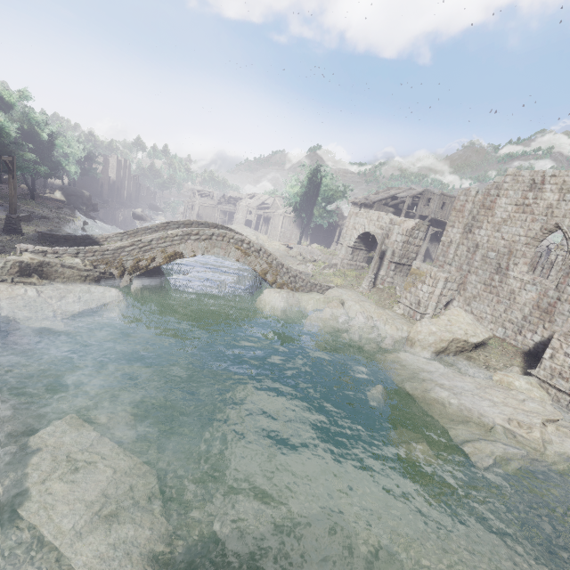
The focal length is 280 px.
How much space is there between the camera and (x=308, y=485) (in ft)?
26.1

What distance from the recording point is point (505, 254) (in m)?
17.3

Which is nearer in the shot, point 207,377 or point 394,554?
point 394,554

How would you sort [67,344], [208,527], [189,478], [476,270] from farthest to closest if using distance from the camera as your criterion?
[476,270], [67,344], [189,478], [208,527]

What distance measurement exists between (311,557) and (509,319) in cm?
1689

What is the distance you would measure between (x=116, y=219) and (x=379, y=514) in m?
62.4

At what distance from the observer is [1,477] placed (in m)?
5.94

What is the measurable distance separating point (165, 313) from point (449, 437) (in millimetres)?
14767

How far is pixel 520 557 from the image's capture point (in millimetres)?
6887

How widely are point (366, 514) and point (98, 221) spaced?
1887 inches

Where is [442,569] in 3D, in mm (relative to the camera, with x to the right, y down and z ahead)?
(3521, 6373, 6383)

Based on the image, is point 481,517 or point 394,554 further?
point 481,517

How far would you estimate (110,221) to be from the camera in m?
49.3

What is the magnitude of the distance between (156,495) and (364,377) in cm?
960

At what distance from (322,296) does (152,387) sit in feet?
44.3

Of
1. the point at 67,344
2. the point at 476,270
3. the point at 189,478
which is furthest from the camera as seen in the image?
the point at 476,270

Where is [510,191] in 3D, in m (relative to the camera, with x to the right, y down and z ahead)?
(13.73, -5.66, 17.33)

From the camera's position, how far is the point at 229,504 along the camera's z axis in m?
7.04

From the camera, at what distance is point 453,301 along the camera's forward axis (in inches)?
786

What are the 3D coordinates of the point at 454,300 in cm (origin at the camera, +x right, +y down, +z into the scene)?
(1186, 109, 1992)

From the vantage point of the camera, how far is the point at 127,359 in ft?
38.1

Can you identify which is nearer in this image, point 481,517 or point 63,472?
point 63,472

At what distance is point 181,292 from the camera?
20500mm
